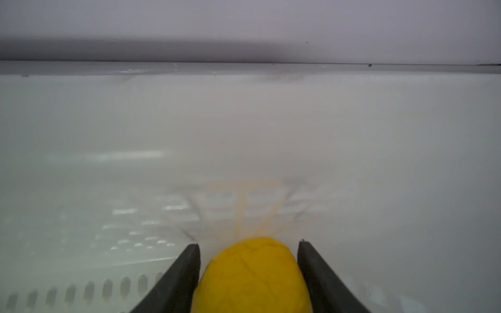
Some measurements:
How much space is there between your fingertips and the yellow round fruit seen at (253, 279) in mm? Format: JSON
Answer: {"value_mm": 24}
